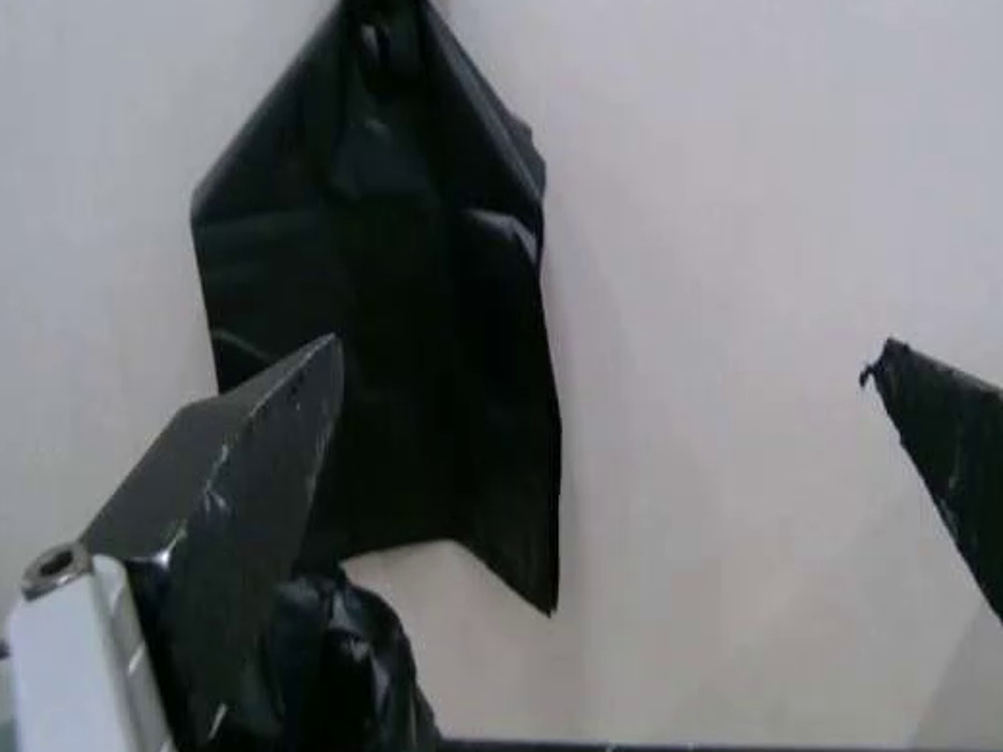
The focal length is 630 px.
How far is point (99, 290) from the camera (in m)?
0.541
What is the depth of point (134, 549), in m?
0.070
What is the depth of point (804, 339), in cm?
51.2
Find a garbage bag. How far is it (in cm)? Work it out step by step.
Location: (368, 213)
Edges: (198, 259), (541, 238)
Apparent span = sqrt((541 - 198)^2 + (259 - 238)^2) = 344 px
Real span: about 25.3 cm
Distance from the camera = focal length * real span / apparent span = 630 * 25.3 / 344 = 46.3 cm
